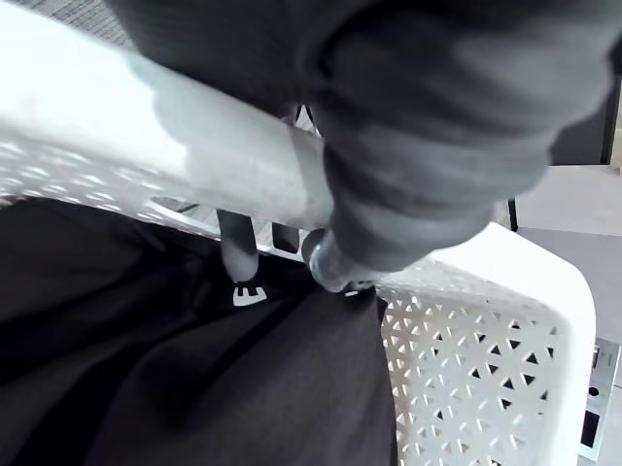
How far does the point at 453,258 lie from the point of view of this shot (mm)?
Its depth is about 115 mm.
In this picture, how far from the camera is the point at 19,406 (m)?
Depth: 0.108 m.
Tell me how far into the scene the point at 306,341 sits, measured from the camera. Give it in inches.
Around 5.8 in.
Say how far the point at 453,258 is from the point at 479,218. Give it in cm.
Approximately 5.1 cm.
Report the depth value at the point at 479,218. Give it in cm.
Maybe 6.8 cm.
